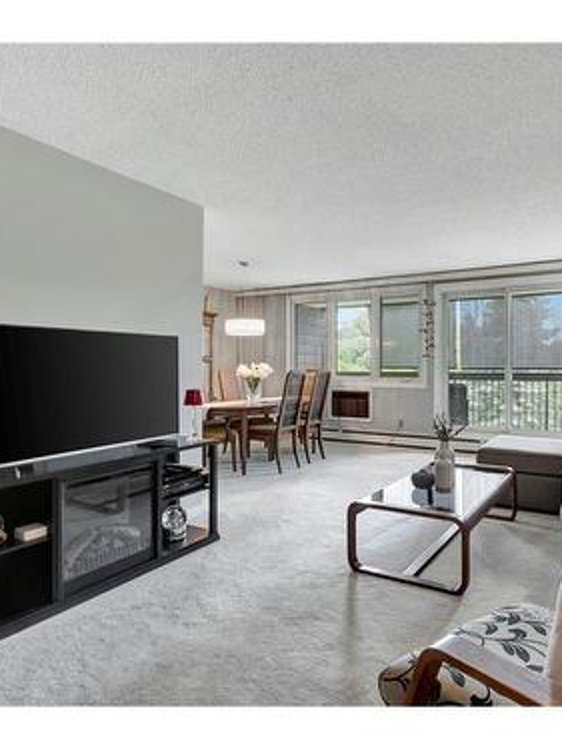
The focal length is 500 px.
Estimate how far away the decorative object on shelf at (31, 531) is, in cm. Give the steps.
Endpoints: (13, 536), (48, 529)
Actual size ≈ 15.8 cm
Size in pixels = sqrt((48 - 13)^2 + (536 - 529)^2) = 36 px
Depth = focal length * actual size / size in pixels = 500 * 15.8 / 36 = 219.4 cm
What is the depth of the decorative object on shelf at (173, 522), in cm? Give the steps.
Endpoints: (174, 501), (174, 543)
Actual size ≈ 25.2 cm
Size in pixels = 543 - 501 = 42 px
Depth = focal length * actual size / size in pixels = 500 * 25.2 / 42 = 300.0 cm
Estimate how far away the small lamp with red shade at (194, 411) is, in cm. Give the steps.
Endpoints: (194, 387), (195, 438)
Actual size ≈ 35.0 cm
Size in pixels = sqrt((195 - 194)^2 + (438 - 387)^2) = 51 px
Depth = focal length * actual size / size in pixels = 500 * 35.0 / 51 = 343.1 cm
